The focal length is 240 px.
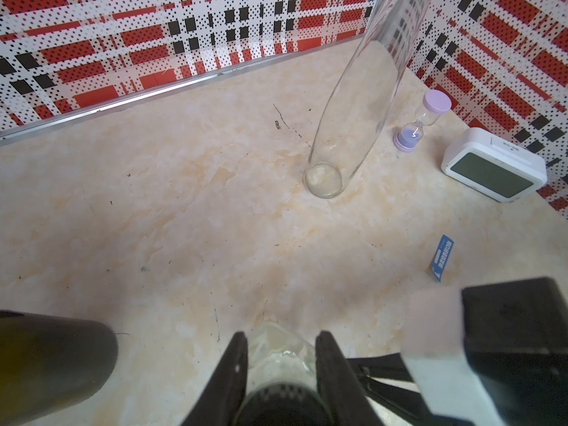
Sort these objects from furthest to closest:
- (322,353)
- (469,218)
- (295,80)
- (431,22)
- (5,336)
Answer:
(431,22), (295,80), (469,218), (5,336), (322,353)

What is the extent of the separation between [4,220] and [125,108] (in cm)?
23.3

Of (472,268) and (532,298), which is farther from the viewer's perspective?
(472,268)

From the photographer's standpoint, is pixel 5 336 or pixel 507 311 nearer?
pixel 507 311

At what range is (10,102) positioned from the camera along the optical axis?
1.252ft

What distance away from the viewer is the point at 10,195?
33.3 centimetres

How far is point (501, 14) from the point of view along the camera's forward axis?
0.448m

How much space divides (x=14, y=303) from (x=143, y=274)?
0.473 feet

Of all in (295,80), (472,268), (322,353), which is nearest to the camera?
(322,353)

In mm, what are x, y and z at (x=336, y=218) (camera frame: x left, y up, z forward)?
(-84, -8, 388)

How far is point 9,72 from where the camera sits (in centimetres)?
35.4

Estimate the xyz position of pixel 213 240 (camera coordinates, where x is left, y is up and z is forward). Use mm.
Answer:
(103, -38, 346)

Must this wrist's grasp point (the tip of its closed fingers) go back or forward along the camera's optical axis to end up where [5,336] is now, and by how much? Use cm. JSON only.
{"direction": "forward", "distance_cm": 5.9}

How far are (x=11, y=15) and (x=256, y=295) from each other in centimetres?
47.9

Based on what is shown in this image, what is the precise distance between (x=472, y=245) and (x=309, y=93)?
396 mm

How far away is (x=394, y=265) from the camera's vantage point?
0.369m

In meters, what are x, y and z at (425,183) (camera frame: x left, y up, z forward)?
(-0.259, 0.051, 0.442)

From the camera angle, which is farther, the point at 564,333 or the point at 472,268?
the point at 472,268

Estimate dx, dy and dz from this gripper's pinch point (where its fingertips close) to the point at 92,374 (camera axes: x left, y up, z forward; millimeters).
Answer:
(187, -99, 138)

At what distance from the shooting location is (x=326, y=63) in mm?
547

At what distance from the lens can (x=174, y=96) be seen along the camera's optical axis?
0.449 meters

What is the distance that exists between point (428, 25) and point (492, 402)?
0.720 m

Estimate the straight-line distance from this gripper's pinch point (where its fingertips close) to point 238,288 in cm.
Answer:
24.1

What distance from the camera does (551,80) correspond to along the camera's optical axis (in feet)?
1.409

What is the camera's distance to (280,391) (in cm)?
6.7

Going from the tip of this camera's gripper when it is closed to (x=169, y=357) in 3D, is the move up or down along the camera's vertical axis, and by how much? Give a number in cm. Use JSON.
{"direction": "down", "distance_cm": 11.0}
